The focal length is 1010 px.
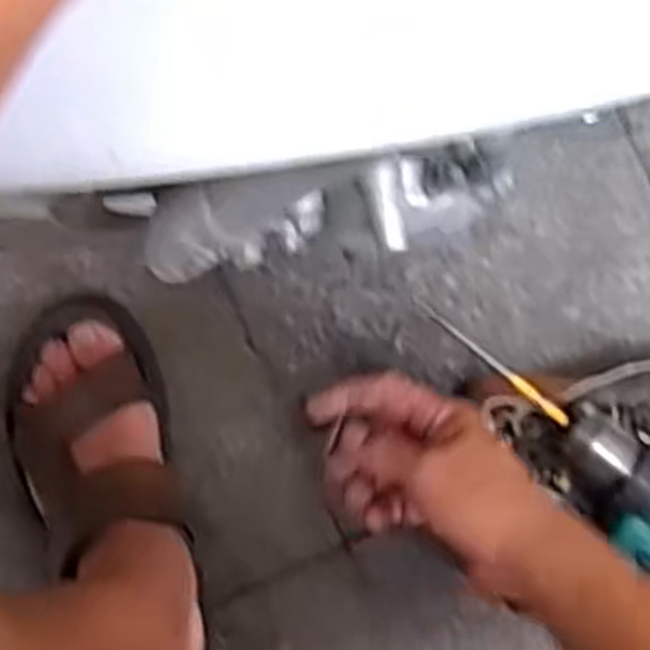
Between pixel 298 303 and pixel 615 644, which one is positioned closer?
pixel 615 644

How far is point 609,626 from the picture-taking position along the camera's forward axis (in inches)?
16.81

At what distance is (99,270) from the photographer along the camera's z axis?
2.303 feet

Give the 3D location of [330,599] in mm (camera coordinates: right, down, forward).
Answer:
(4, 188, 697)

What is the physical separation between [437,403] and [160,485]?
0.208m

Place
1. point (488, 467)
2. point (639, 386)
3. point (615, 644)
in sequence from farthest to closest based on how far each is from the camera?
1. point (639, 386)
2. point (488, 467)
3. point (615, 644)

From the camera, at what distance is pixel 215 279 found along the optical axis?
69.7 centimetres

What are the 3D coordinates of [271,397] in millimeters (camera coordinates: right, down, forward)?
(-36, 50, 700)

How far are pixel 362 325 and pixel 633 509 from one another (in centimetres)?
21.8

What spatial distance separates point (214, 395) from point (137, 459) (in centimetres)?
8.0

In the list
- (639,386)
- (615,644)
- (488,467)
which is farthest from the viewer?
(639,386)

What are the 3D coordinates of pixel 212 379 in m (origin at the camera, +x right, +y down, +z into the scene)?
(-0.077, 0.038, 0.701)

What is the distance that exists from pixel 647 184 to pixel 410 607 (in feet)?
1.104

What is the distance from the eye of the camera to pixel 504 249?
691 mm

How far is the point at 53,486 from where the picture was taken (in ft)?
2.157

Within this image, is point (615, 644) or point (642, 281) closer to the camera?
point (615, 644)

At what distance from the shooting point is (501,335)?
2.281 feet

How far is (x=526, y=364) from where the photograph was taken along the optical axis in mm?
696

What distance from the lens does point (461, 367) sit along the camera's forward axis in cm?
69.3

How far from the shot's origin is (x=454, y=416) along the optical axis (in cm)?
52.4

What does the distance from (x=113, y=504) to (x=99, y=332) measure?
11.2 centimetres

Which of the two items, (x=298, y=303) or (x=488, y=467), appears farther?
(x=298, y=303)

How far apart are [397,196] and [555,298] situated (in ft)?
0.988
